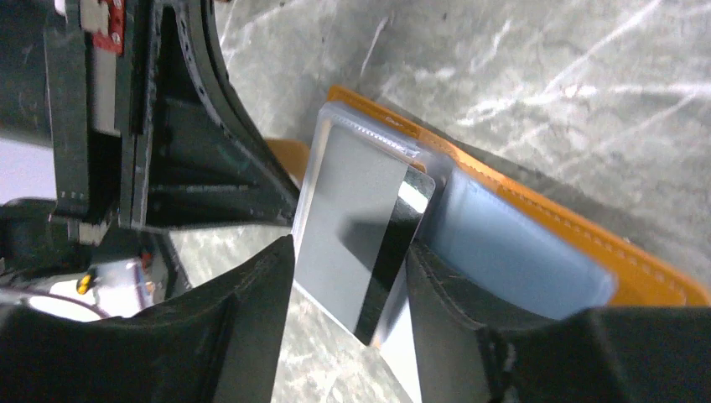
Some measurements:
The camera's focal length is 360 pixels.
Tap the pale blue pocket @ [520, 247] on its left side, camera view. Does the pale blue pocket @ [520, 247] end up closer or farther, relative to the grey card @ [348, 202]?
farther
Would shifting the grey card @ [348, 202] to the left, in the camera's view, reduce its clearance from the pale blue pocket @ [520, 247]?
no
